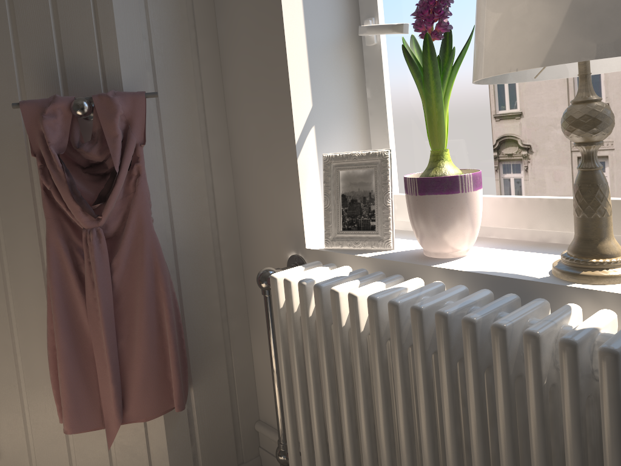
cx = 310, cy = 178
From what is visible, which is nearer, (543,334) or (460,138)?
(543,334)

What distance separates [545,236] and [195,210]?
858mm

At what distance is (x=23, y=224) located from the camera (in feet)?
4.43

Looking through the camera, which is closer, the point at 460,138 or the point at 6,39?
the point at 460,138

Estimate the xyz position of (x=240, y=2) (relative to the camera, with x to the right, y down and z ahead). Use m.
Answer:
(-0.18, -0.46, 1.38)

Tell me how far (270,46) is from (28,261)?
0.82 metres

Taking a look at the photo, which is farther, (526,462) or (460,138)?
(460,138)

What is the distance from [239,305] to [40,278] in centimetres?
52

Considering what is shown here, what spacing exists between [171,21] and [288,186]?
530 millimetres

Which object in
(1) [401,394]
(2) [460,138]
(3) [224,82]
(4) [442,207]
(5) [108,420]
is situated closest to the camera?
(1) [401,394]

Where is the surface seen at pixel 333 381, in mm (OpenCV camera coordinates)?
(46, 396, 1045)

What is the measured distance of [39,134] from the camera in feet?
4.11

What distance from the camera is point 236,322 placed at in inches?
59.5

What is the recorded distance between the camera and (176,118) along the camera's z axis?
4.58 feet

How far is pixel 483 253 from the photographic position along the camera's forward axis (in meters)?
1.08

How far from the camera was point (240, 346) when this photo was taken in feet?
4.98

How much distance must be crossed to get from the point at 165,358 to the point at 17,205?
0.53m

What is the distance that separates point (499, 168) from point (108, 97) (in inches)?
35.9

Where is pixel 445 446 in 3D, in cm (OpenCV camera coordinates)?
(21, 42, 84)

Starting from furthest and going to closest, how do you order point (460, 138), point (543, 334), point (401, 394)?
point (460, 138), point (401, 394), point (543, 334)

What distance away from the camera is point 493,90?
3.78ft

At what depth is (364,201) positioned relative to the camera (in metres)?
1.23

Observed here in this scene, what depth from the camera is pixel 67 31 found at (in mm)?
1302
